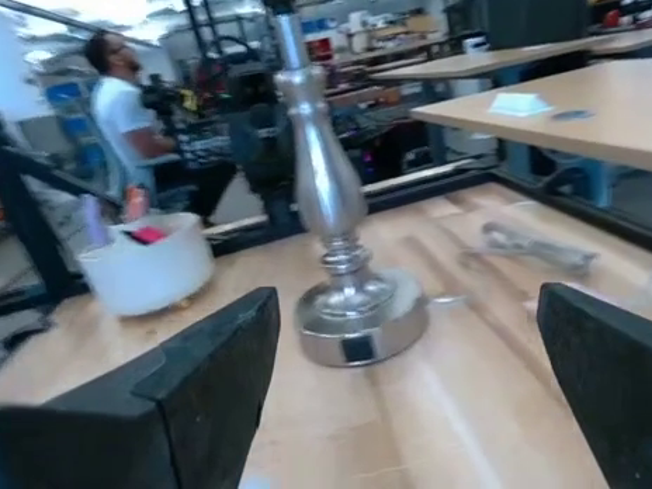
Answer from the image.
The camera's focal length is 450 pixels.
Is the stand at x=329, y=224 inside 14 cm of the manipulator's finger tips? nope
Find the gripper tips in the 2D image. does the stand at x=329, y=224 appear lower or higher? higher
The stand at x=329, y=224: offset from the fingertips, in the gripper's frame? 4.5 cm left; 7.0 cm down; 26.3 cm forward
